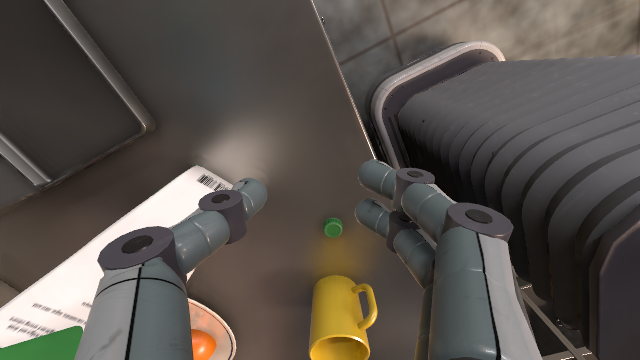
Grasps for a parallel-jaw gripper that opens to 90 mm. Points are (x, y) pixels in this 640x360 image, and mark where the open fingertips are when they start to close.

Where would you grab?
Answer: [[315, 227], [351, 224]]

